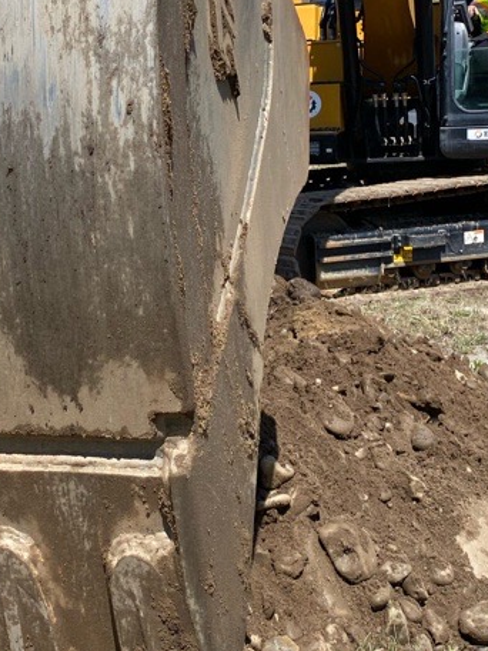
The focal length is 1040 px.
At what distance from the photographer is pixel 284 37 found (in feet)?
8.04

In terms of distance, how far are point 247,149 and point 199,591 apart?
2.97 feet

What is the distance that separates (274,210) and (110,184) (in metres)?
0.87

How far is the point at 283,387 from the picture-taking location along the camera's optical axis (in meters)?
3.59

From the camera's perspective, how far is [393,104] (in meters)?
8.27

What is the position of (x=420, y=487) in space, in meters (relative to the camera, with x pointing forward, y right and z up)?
(3.46, 0.58, -0.53)

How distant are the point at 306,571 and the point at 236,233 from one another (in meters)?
1.41

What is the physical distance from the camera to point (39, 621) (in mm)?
1659

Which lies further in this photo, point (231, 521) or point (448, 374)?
point (448, 374)

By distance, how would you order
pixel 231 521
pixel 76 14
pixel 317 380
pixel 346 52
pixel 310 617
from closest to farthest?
pixel 76 14
pixel 231 521
pixel 310 617
pixel 317 380
pixel 346 52

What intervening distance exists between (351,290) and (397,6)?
2.14 meters

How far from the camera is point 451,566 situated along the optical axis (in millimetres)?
3274

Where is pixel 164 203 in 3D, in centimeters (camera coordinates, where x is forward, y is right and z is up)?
(143, -11, 17)

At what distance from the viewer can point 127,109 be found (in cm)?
142

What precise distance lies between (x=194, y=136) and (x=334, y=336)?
2.56 metres

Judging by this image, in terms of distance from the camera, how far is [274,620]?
2.90 m

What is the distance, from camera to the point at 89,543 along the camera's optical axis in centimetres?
160

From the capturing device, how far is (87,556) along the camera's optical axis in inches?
63.3

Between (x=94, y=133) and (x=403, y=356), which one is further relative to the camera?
(x=403, y=356)

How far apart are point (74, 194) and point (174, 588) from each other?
609mm

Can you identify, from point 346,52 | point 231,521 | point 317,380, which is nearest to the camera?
point 231,521

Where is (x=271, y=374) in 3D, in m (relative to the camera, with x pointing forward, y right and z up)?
(3.69, 0.10, -0.17)

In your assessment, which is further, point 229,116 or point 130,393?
point 229,116
